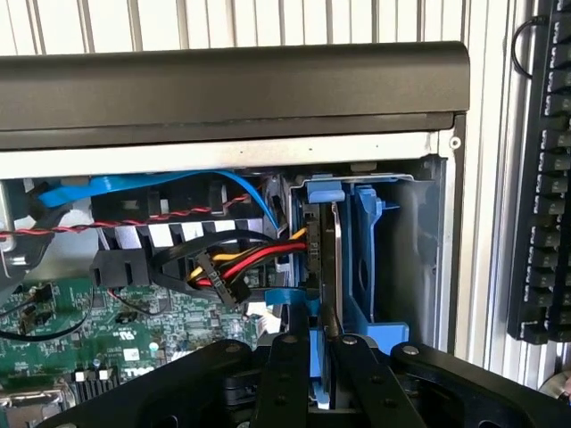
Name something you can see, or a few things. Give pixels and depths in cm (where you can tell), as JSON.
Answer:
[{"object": "disk", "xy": [322, 259], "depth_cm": 17.3}, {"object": "cables", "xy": [240, 263]}, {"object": "blue carrier", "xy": [367, 259], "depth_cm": 20.4}]

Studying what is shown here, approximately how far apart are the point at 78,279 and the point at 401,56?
0.306 metres

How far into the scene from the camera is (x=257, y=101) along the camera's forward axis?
13.9cm

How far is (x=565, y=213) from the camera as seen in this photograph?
30.6 cm

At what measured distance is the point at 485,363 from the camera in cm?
36.8

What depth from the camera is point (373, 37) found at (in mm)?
302

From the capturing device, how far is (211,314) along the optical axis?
318 millimetres

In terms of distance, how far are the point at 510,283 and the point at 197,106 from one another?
350 millimetres

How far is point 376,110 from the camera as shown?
0.466 ft

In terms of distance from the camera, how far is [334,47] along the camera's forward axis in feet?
0.470

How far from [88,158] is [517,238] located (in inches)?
14.13

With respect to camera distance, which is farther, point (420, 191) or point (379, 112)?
point (420, 191)

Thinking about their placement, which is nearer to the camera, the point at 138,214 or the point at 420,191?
the point at 420,191

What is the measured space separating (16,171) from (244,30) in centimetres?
22.2

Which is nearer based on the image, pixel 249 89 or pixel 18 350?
pixel 249 89

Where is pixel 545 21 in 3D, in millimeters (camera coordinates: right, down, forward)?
(218, -164, 291)

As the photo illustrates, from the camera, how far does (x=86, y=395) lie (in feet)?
1.067

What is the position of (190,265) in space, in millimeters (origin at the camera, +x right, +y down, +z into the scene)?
(-62, 31, 231)
